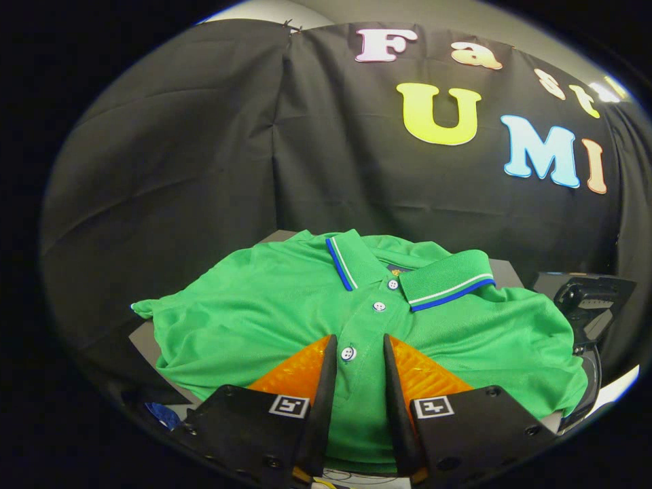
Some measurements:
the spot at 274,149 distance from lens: 0.70 meters
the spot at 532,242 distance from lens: 0.58 meters
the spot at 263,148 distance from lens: 0.67 meters
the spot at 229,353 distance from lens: 0.13 meters
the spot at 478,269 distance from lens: 0.16 meters
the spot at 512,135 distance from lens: 0.50 meters
